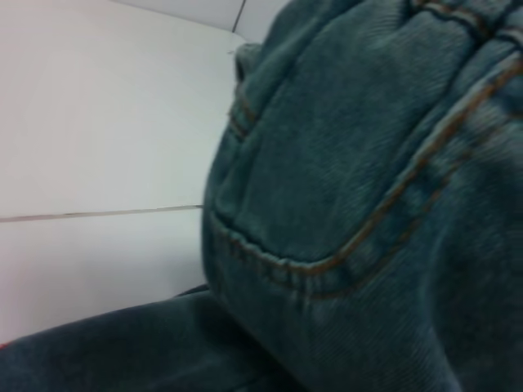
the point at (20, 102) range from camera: 439 millimetres
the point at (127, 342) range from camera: 228 millimetres
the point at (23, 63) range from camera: 516 millimetres
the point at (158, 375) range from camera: 221 millimetres
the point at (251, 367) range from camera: 247 millimetres
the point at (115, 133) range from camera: 462 millimetres
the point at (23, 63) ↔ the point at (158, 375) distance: 415 millimetres
